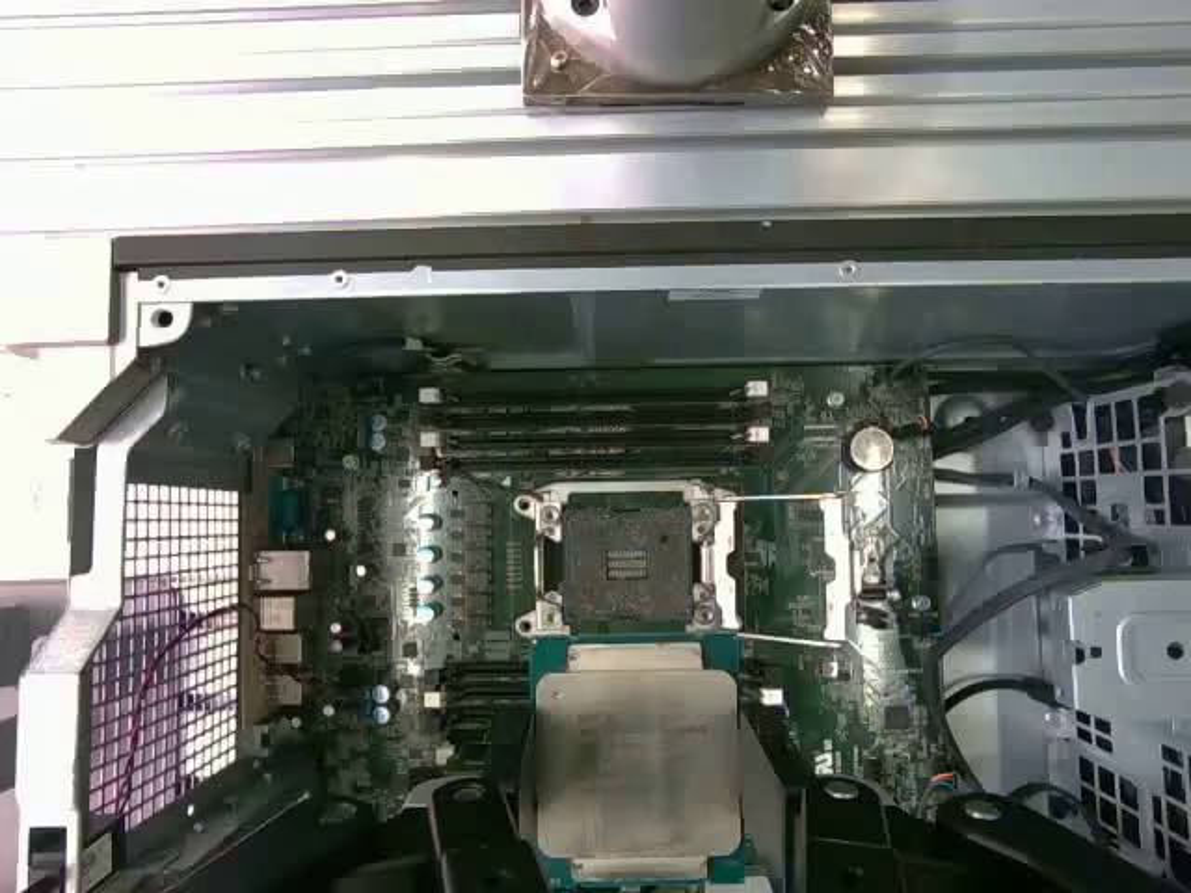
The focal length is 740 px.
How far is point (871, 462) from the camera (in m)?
0.337
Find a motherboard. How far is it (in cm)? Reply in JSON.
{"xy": [477, 516], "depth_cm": 34.3}
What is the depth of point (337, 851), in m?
0.098
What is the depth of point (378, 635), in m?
0.339
